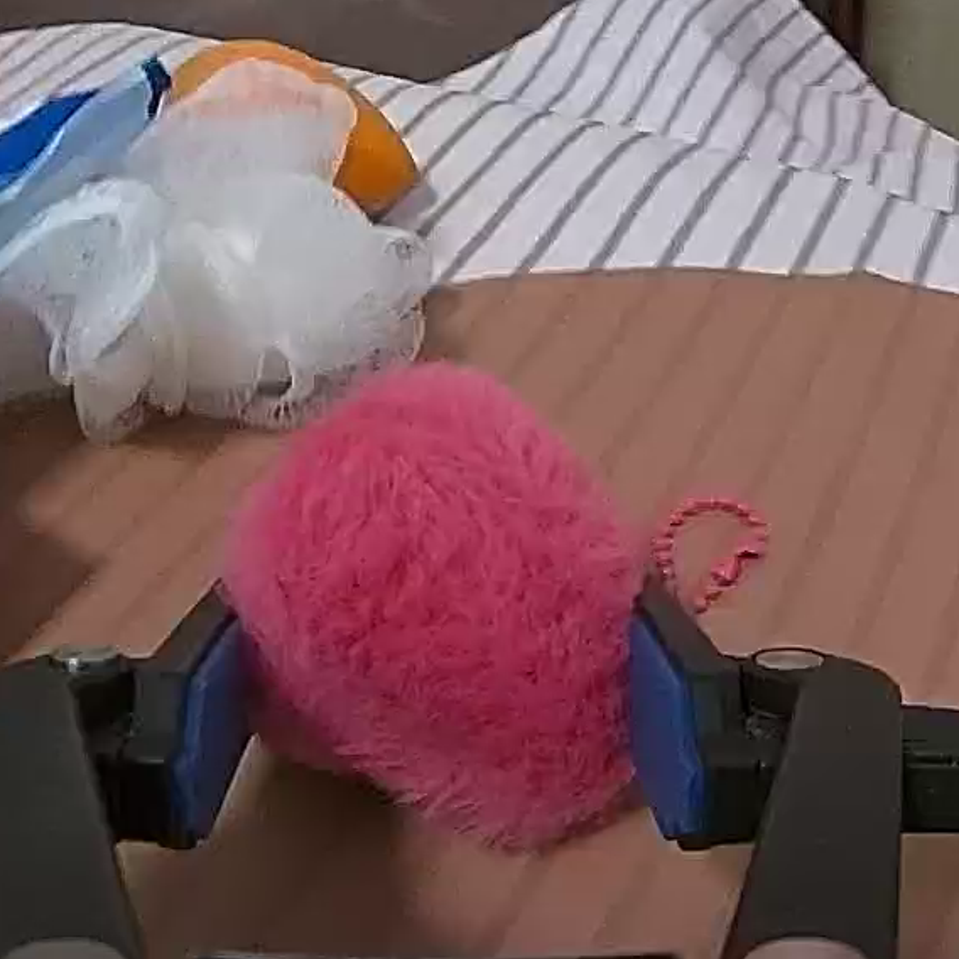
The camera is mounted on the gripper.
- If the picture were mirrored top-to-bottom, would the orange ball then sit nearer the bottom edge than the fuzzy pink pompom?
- Yes.
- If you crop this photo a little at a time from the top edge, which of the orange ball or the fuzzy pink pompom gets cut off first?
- The orange ball.
